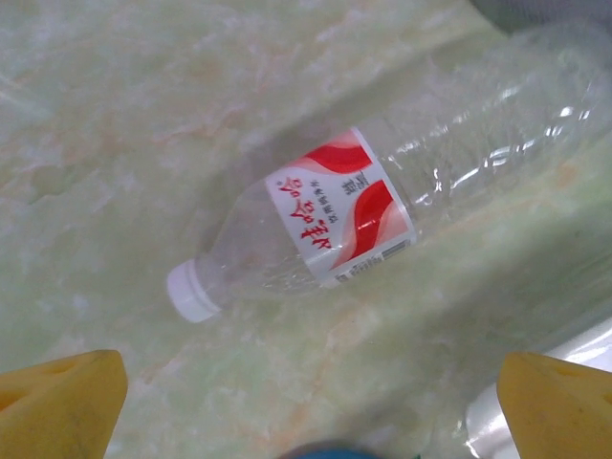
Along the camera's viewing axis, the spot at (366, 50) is 24.1cm out.
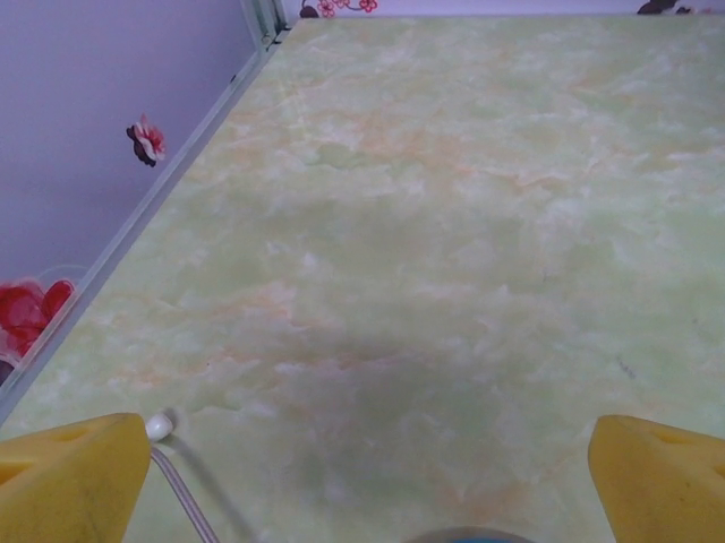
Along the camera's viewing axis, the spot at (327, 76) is 39.8cm out.
